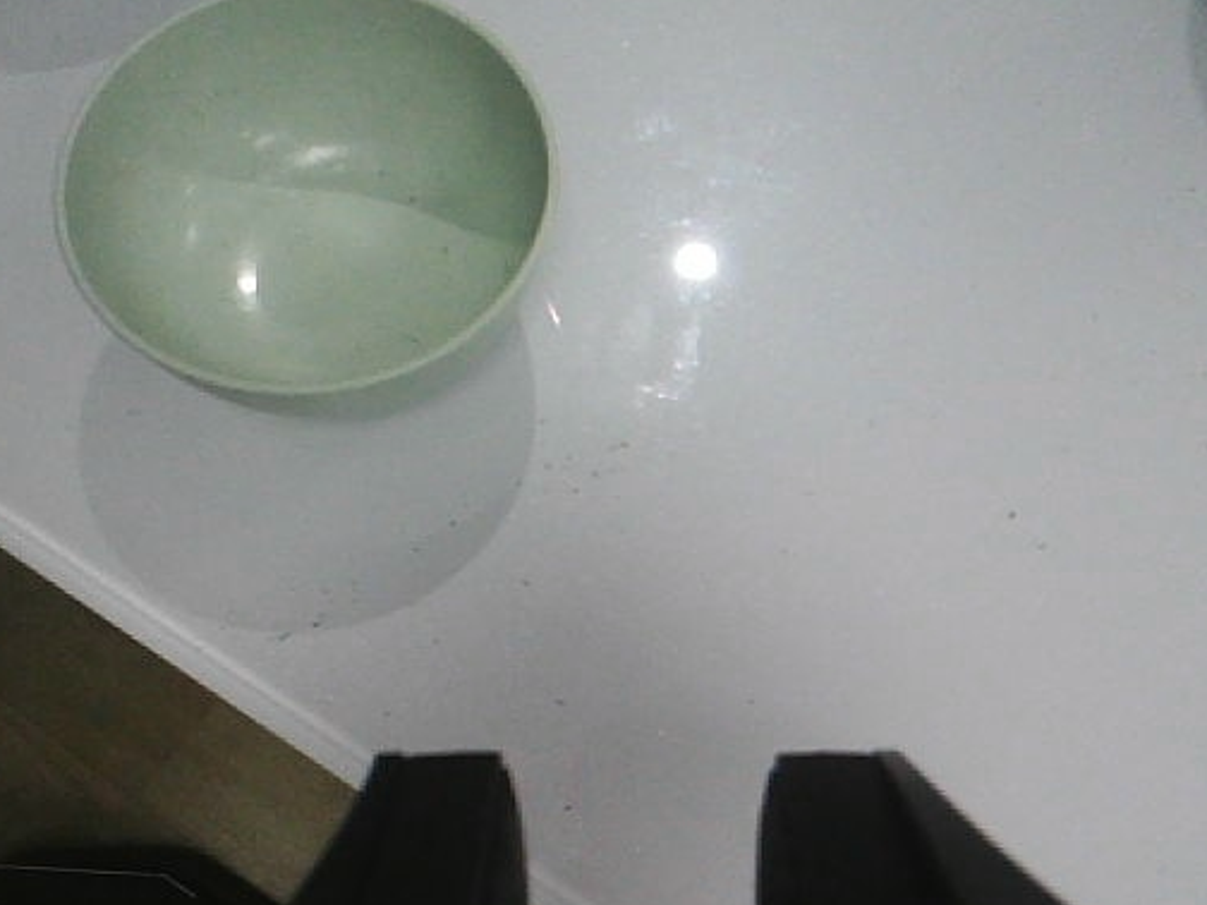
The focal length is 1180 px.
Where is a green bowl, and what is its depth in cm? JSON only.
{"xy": [305, 180], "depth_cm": 37.1}
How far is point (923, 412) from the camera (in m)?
0.369
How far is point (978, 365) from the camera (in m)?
0.375
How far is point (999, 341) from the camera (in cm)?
37.8
